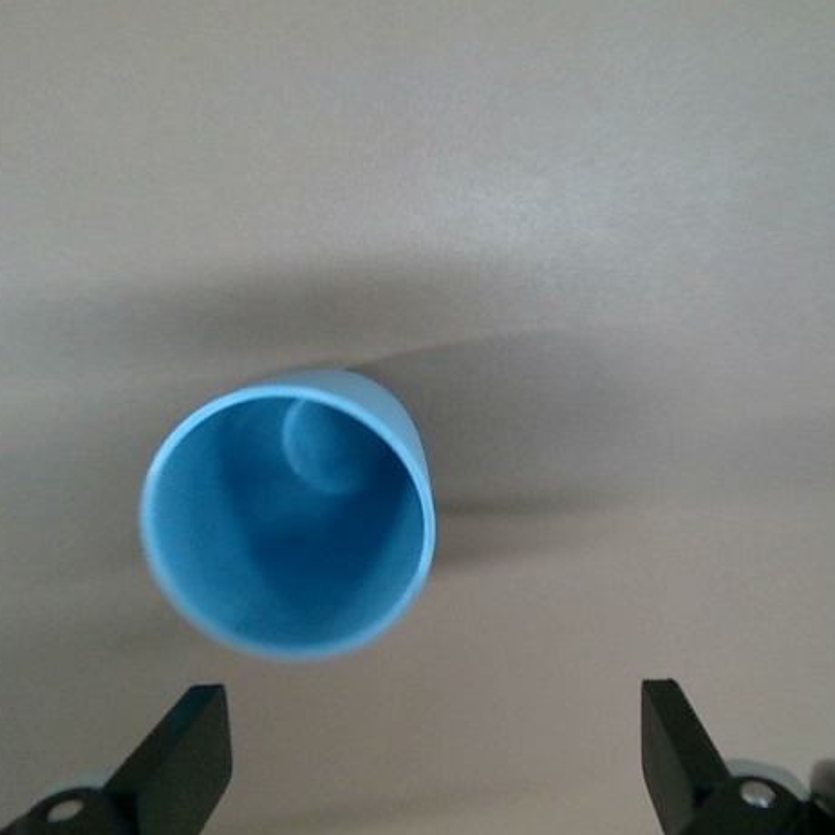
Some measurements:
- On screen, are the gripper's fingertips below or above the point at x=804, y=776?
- above
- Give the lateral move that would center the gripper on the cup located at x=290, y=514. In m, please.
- 0.063 meters left
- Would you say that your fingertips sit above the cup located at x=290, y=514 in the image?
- no
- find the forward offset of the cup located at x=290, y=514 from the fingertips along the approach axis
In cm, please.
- roughly 10.9 centimeters
